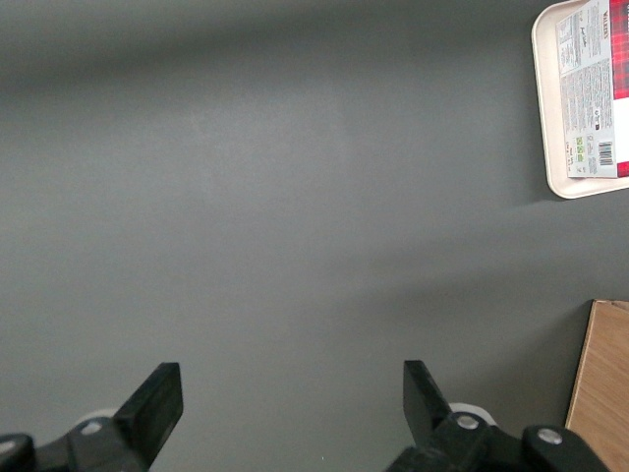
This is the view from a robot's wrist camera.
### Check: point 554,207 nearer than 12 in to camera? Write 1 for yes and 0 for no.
0

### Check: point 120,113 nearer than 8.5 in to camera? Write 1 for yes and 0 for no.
0

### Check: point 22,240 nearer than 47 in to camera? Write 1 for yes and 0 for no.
1

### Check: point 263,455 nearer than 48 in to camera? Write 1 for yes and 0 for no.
1

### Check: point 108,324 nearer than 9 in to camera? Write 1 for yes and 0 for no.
0

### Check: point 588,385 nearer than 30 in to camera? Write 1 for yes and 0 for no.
1

